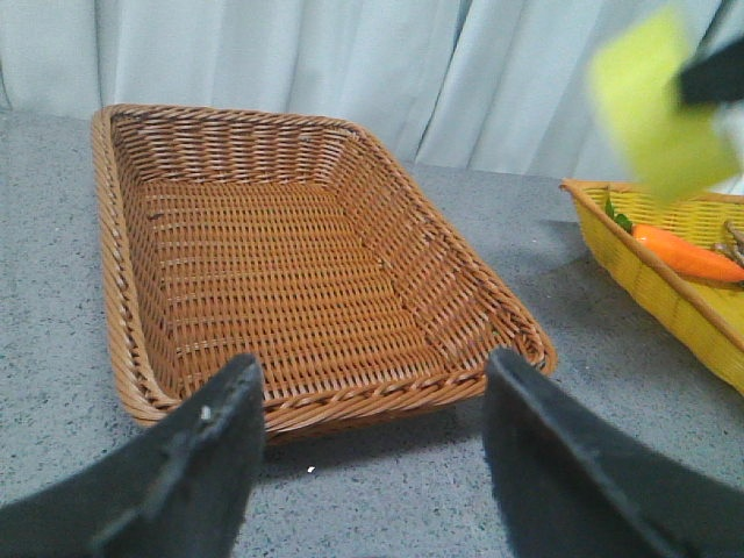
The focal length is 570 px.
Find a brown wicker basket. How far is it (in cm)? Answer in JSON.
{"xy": [274, 237], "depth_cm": 45.8}
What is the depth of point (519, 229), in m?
0.616
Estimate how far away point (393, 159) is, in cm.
50.8
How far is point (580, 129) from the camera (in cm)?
73.6
